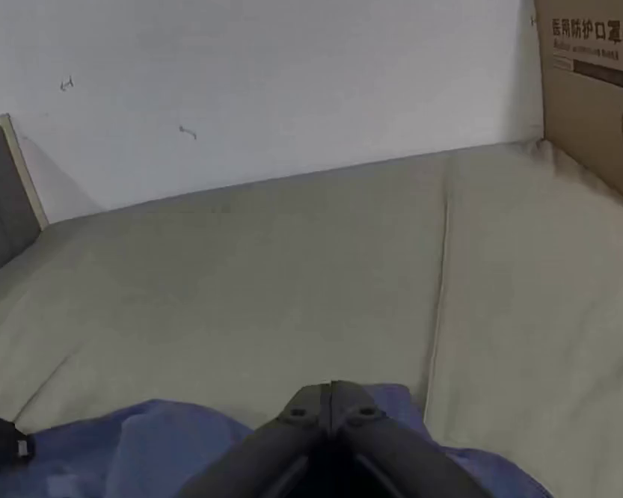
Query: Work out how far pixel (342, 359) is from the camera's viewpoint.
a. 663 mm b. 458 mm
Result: b. 458 mm
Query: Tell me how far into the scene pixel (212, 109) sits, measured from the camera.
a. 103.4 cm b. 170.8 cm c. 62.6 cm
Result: a. 103.4 cm
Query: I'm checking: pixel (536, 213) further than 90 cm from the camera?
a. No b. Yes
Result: a. No
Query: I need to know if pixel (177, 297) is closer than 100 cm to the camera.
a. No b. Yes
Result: b. Yes
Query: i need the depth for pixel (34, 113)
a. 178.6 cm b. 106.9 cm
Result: b. 106.9 cm
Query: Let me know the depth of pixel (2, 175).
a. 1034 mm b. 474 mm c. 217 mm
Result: a. 1034 mm
